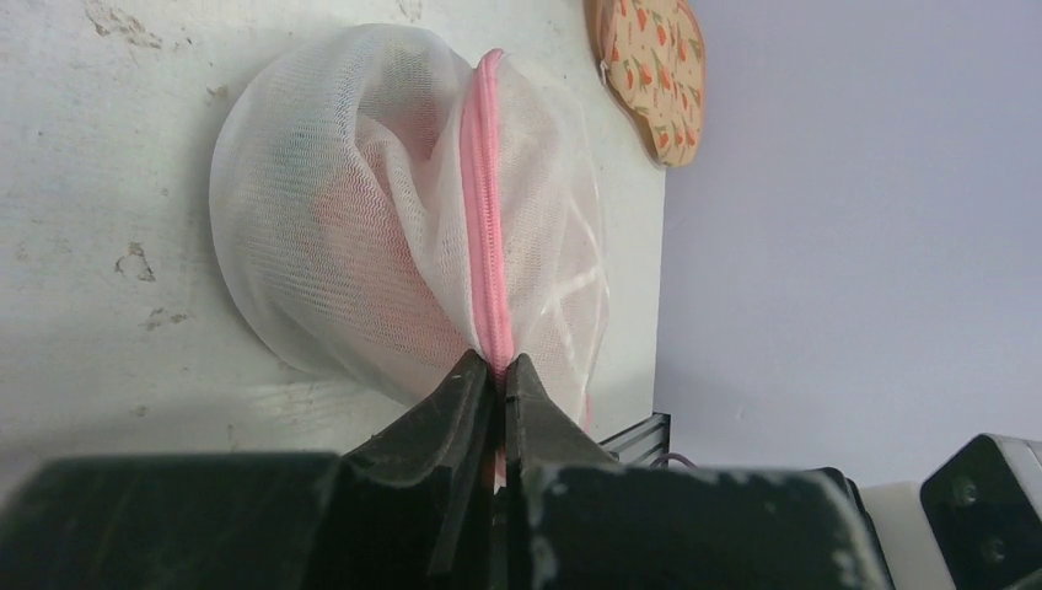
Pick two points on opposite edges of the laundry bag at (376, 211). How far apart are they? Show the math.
True size ~ 14.2 cm
Edges: (210, 192), (601, 237)
Apparent size = sqrt((601 - 210)**2 + (237 - 192)**2) = 394 px
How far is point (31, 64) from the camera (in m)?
0.157
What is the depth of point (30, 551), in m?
0.030
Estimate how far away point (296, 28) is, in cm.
23.2
